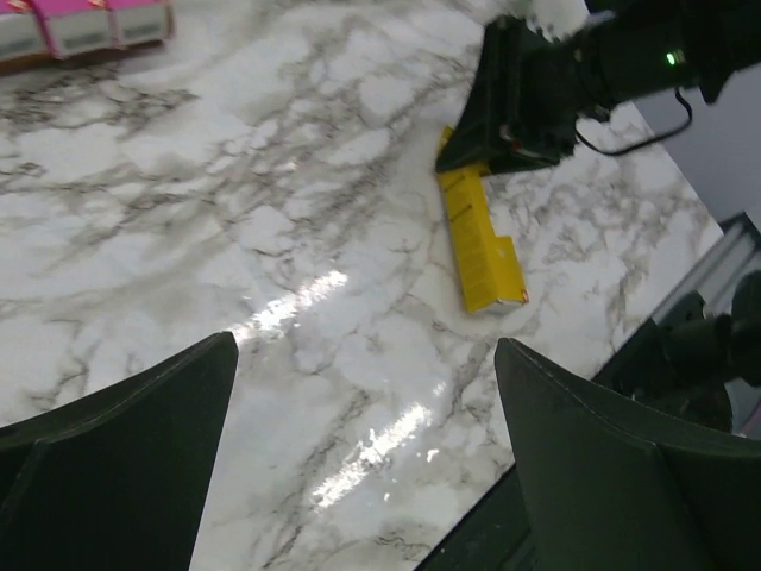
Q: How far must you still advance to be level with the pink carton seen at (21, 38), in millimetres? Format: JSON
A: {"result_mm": 209}
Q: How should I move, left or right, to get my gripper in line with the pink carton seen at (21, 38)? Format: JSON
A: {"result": "left"}
